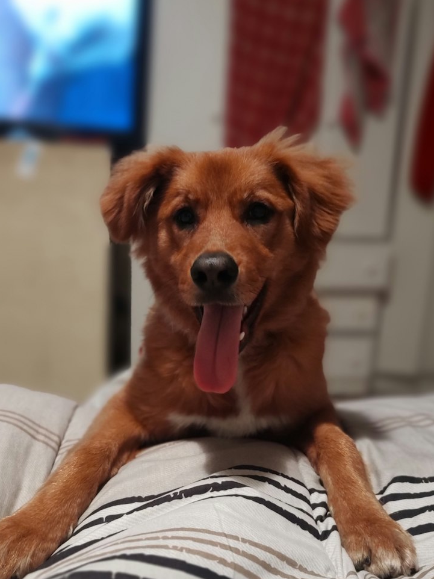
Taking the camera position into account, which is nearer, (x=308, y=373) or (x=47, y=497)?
(x=47, y=497)

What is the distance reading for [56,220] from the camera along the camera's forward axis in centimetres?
197

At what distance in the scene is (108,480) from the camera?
0.88m

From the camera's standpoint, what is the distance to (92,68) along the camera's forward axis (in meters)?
2.37

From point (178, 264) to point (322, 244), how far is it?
9.7 inches

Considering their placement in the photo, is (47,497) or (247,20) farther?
(247,20)

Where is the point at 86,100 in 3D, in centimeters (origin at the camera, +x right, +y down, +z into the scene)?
(-56, -80, 240)

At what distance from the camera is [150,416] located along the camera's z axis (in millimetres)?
968

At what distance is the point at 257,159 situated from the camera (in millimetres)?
936

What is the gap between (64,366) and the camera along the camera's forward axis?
1737 millimetres

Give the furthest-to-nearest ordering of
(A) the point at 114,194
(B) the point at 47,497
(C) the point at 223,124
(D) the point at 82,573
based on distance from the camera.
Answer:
(C) the point at 223,124, (A) the point at 114,194, (B) the point at 47,497, (D) the point at 82,573

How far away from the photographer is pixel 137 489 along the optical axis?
2.57 ft

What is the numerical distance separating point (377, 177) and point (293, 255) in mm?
1865

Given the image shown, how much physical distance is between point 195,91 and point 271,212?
1714mm

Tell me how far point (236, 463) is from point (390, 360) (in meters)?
2.06

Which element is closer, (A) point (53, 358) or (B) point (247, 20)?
(A) point (53, 358)

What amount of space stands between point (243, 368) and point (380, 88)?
203cm

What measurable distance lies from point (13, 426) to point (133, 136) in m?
1.66

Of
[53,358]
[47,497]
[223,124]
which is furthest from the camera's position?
[223,124]

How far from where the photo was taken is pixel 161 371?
96 centimetres

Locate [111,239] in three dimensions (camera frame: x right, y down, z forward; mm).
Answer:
(-182, -85, 960)

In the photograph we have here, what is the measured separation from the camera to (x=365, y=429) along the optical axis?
1086 millimetres

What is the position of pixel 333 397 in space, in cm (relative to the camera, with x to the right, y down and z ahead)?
(24, 23, 116)
